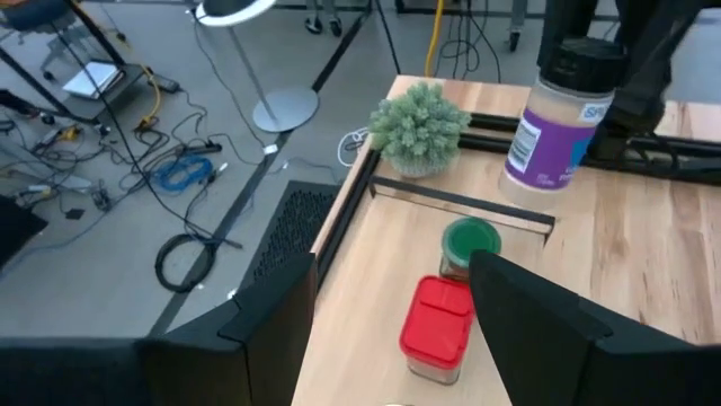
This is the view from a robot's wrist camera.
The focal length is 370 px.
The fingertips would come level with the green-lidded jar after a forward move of 162 mm.
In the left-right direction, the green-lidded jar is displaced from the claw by 71 mm to the right.
